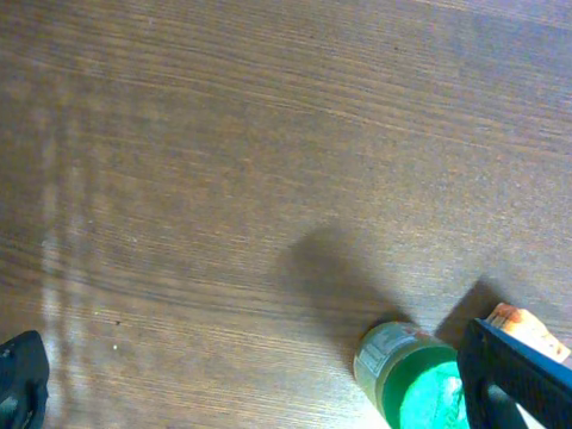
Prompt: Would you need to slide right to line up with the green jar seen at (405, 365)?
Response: yes

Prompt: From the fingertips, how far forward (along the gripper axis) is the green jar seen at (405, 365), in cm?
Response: Approximately 10.1 cm.

